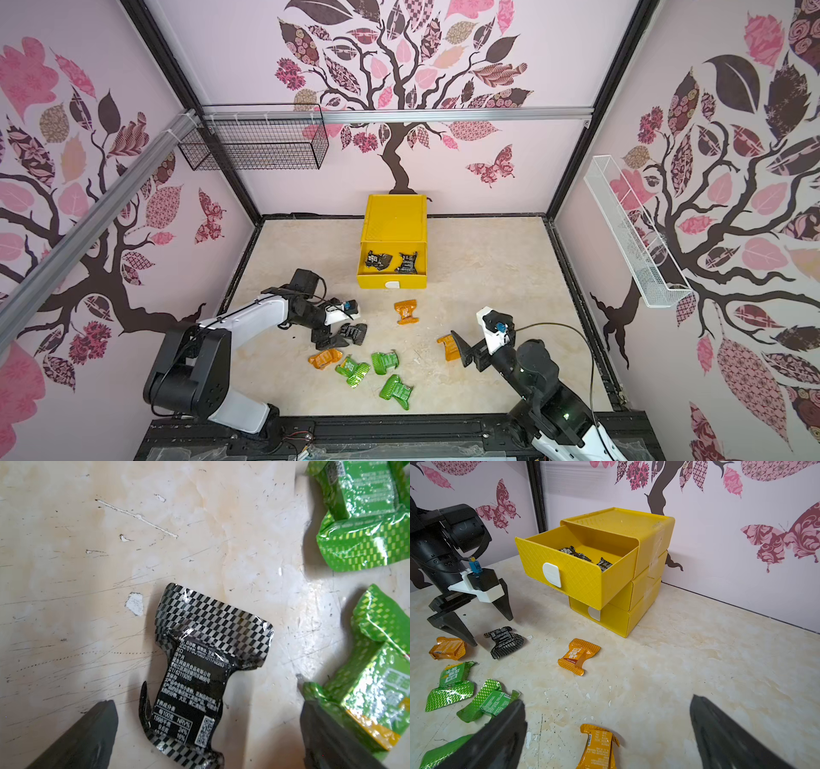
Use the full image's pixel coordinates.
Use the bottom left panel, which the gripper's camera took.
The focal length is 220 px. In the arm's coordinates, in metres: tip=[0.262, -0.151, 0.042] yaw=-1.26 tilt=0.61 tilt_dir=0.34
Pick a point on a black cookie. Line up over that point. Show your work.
Black cookie: pixel (192, 683)
Spot straight below the gripper: (204, 700)
Gap right in the image ≈ -0.006 m
Gap up in the image ≈ 0.007 m
Image right, in the arm's axes = (cos(yaw), sin(yaw)) = (cos(-1.26), sin(-1.26)) = (0.306, -0.952)
Image up, in the arm's axes = (-sin(yaw), cos(yaw)) = (0.952, 0.306)
Move = gap right × image right + gap up × image up = -0.006 × (0.306, -0.952) + 0.007 × (0.952, 0.306) = (0.005, 0.008) m
Goal = tip + move = (0.262, -0.151) + (0.005, 0.008) = (0.267, -0.143) m
Length of the move = √(0.005² + 0.008²) = 0.009 m
Lined up before the move (within 0.02 m)? 0.009 < 0.02, so yes
